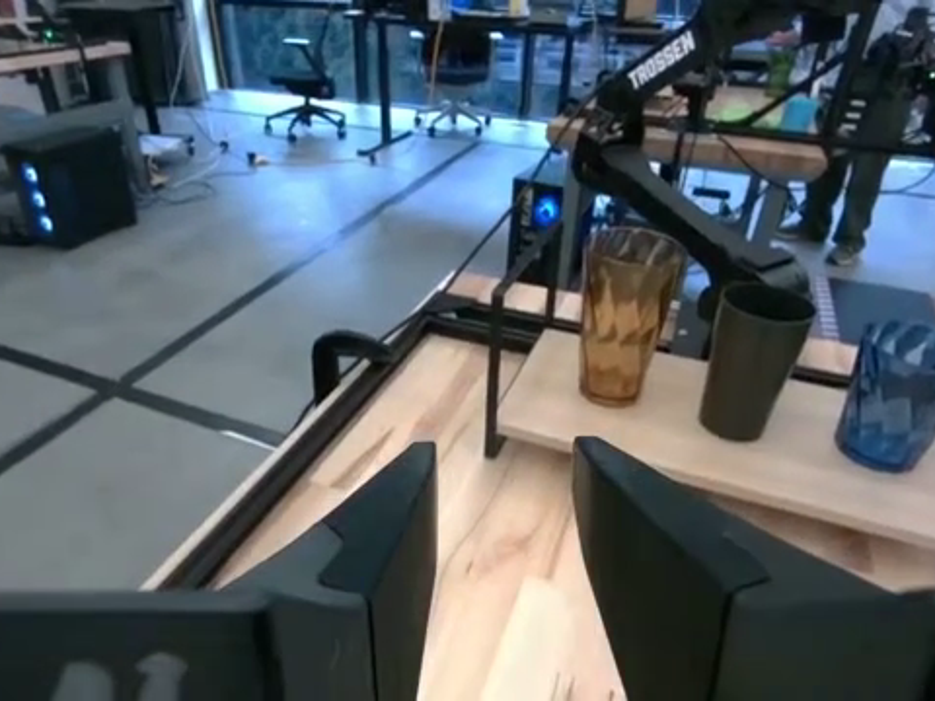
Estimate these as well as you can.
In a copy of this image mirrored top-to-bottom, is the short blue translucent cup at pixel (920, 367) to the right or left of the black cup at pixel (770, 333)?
right
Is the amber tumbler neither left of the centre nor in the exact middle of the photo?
yes
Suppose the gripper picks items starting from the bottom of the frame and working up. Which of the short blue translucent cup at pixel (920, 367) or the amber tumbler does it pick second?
the amber tumbler
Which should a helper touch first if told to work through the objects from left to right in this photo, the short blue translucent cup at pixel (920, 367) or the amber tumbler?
the amber tumbler
